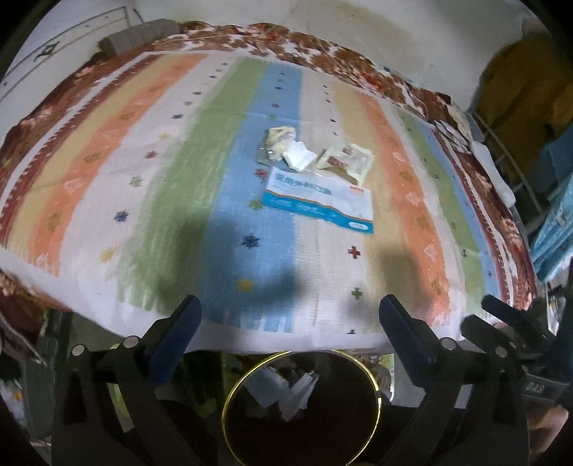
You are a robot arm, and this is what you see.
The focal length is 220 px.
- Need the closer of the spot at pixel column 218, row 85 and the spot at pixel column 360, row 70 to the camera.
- the spot at pixel column 218, row 85
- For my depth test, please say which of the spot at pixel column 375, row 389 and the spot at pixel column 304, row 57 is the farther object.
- the spot at pixel column 304, row 57
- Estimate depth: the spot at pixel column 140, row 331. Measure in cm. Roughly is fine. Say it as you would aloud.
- twenty centimetres
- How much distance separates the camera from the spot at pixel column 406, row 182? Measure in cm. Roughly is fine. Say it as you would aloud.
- forty-five centimetres
